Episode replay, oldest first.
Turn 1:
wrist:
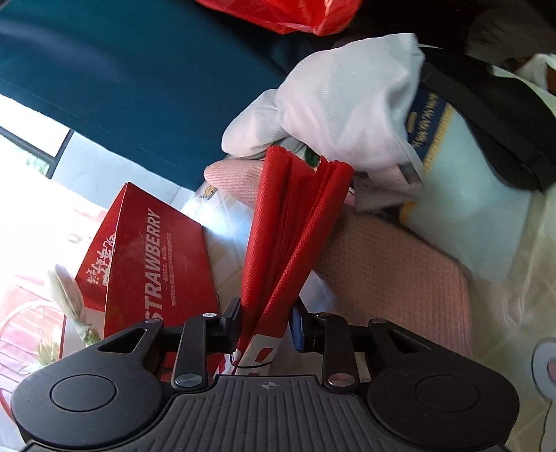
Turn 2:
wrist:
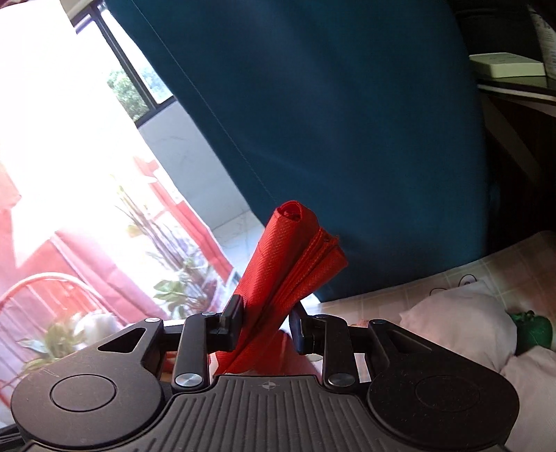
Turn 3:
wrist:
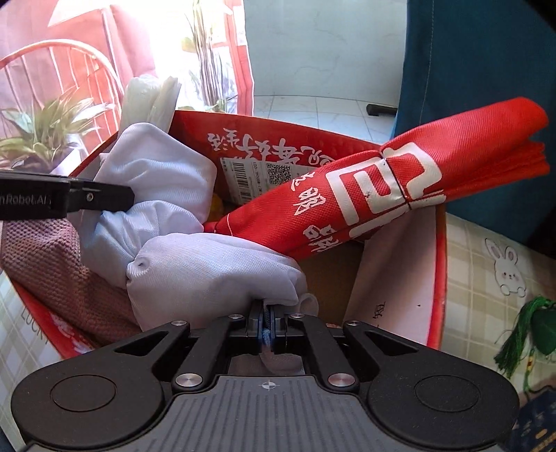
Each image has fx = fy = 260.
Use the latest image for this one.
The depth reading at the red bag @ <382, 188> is 5.6 inches.
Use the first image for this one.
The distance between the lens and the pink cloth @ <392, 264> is 6.0 inches.
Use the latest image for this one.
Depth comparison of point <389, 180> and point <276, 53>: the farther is point <276, 53>.
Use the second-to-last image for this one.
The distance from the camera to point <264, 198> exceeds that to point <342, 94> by 4.7 inches.
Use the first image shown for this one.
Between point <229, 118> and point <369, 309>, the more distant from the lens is point <229, 118>.
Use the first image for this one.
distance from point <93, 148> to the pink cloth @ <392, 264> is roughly 83.8 inches
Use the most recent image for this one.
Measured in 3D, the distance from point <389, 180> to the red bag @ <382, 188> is 0.3 inches.
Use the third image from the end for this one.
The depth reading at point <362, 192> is 6.7 inches.
